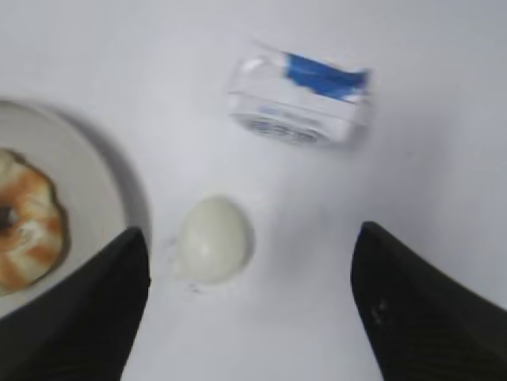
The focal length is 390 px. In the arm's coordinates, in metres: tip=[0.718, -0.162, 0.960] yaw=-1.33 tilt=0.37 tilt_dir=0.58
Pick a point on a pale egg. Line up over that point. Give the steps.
Pale egg: at (213, 238)
Going straight down, the gripper lands at: (276, 193)
Gap right in the image ≈ -0.039 m
Gap up in the image ≈ -0.026 m
Image right, in the arm's axes = (cos(yaw), sin(yaw)) = (cos(-1.33), sin(-1.33)) = (0.238, -0.971)
Image up, in the arm's axes = (-sin(yaw), cos(yaw)) = (0.971, 0.238)
Move = gap right × image right + gap up × image up = -0.039 × (0.238, -0.971) + (-0.026) × (0.971, 0.238) = (-0.035, 0.032) m
Goal = tip + move = (0.718, -0.162) + (-0.035, 0.032) = (0.683, -0.130) m
Distance to move = √((-0.035)² + 0.032²) = 0.047 m
Already lined up (within 0.02 m)? 0.047 ≥ 0.02, so no
